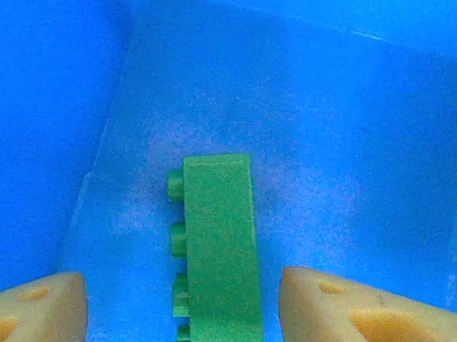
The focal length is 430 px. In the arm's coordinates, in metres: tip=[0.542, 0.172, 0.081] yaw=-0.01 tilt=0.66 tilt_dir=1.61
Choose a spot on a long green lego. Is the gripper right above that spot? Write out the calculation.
Long green lego: at (219, 269)
Going straight down, the gripper lands at: (186, 277)
Gap right in the image ≈ 0.009 m
Gap up in the image ≈ 0.002 m
Image right, in the arm's axes = (cos(yaw), sin(yaw)) = (cos(-0.01), sin(-0.01)) = (1.000, -0.010)
Image up, in the arm's axes = (-sin(yaw), cos(yaw)) = (0.010, 1.000)
Move = gap right × image right + gap up × image up = 0.009 × (1.000, -0.010) + 0.002 × (0.010, 1.000) = (0.009, 0.002) m
Target = tip + move = (0.542, 0.172) + (0.009, 0.002) = (0.551, 0.174) m
Length of the move = √(0.009² + 0.002²) = 0.009 m
Lined up (within 0.02 m)? 0.009 < 0.02, so yes
